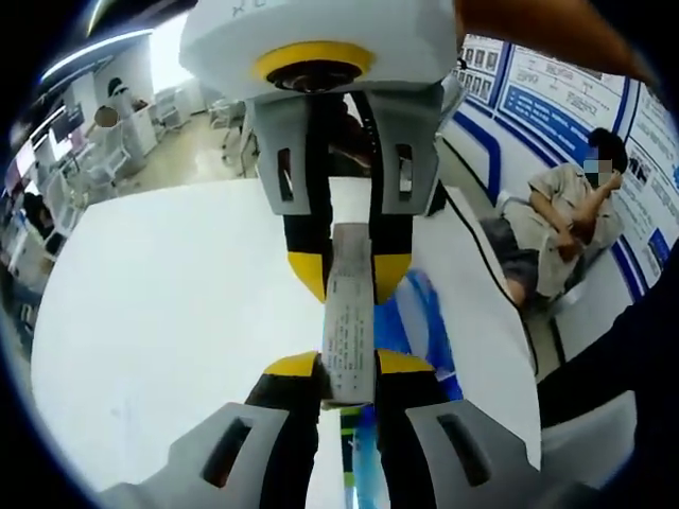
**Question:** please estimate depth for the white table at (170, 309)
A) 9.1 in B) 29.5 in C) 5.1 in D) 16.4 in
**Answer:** A

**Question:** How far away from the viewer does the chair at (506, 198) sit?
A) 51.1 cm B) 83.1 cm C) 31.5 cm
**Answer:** B

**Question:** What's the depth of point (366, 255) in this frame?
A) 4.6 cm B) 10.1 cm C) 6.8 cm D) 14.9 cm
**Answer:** D

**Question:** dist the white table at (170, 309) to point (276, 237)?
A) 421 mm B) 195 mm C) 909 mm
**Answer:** B

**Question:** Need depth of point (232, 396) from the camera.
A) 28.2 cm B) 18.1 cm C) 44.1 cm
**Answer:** B

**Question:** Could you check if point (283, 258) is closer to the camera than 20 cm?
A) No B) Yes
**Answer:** A

